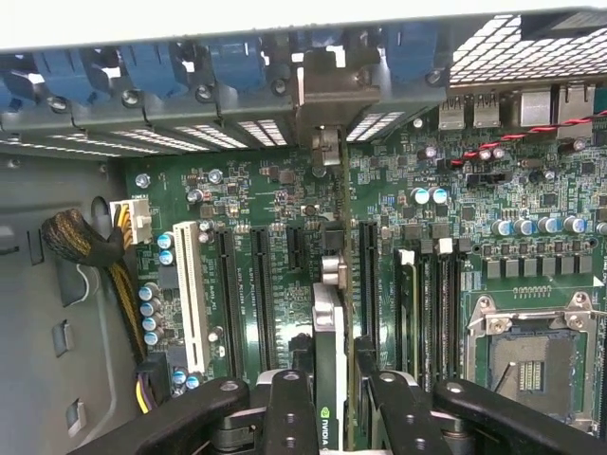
The 3D distance between pixel (x=174, y=297) and pixel (x=387, y=307) comes to 125 millimetres.
The distance between the camera and pixel (x=387, y=307) comes out to 218 millimetres.
The depth at pixel (x=278, y=438) is 75 millimetres.
